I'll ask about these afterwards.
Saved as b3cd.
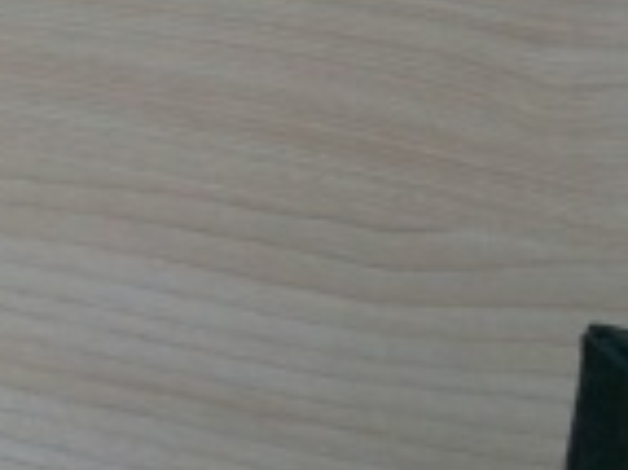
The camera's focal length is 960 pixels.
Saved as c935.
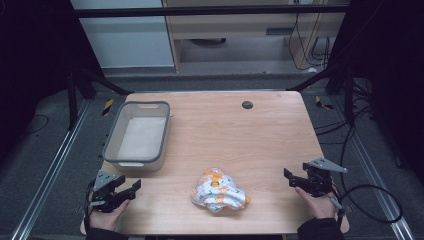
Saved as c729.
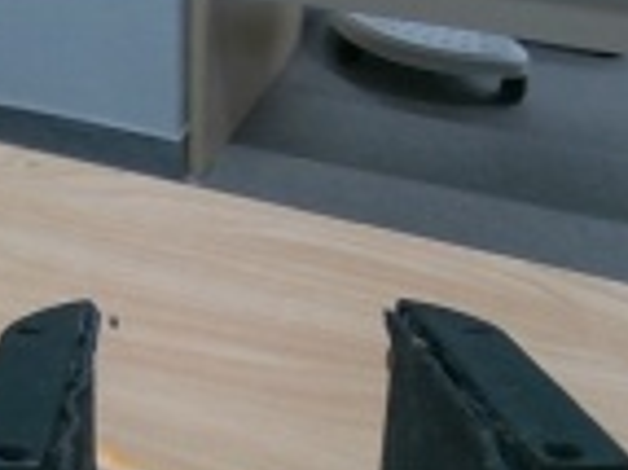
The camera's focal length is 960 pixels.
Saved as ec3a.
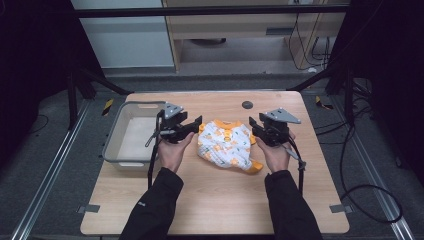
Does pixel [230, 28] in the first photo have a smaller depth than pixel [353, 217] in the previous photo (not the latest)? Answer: yes
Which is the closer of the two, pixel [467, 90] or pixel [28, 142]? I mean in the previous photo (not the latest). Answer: pixel [28, 142]
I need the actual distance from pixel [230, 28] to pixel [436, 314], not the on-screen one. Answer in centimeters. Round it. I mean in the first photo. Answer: 10 cm
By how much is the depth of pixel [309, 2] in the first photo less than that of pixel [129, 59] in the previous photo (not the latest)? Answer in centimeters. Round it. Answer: 120 cm
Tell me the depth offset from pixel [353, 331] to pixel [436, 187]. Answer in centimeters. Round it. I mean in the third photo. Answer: 117 cm
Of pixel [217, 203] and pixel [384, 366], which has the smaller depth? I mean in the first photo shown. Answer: pixel [384, 366]
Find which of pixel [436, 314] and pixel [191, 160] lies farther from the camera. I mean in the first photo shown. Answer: pixel [191, 160]
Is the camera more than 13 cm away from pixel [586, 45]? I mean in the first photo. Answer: yes
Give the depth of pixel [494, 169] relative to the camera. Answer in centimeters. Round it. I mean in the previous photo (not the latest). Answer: 163 cm
